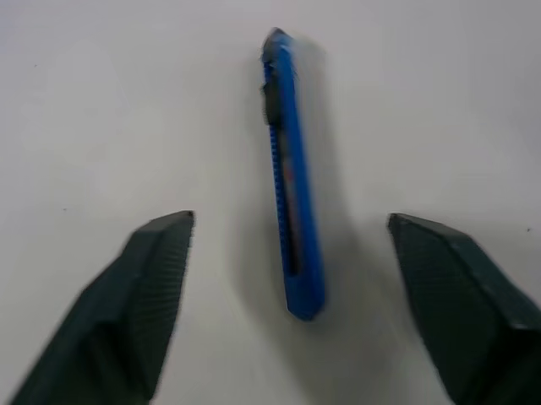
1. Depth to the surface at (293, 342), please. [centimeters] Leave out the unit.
10
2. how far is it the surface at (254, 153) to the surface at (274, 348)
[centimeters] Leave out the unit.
8
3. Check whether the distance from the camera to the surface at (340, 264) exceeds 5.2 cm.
yes
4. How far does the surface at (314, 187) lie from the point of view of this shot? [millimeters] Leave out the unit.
125
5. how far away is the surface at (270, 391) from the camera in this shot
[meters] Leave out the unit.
0.09
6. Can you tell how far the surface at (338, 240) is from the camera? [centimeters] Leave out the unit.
11
